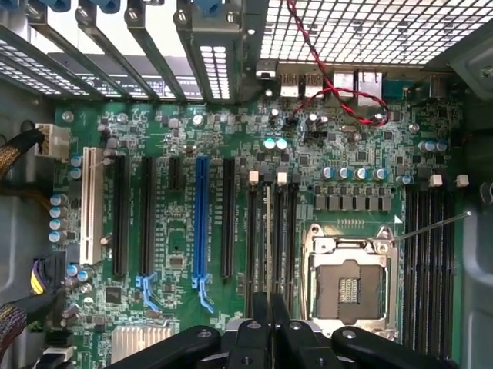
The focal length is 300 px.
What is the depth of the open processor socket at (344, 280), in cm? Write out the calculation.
Physical size ≈ 7.5 cm
Edge pixels: (302, 279), (397, 283)
Apparent size = sqrt((397 - 302)^2 + (283 - 279)^2) = 95 px
Depth = focal length * physical size / apparent size = 300 * 7.5 / 95 = 23.7 cm
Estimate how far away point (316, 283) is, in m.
0.235
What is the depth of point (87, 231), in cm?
21.9
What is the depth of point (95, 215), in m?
0.222
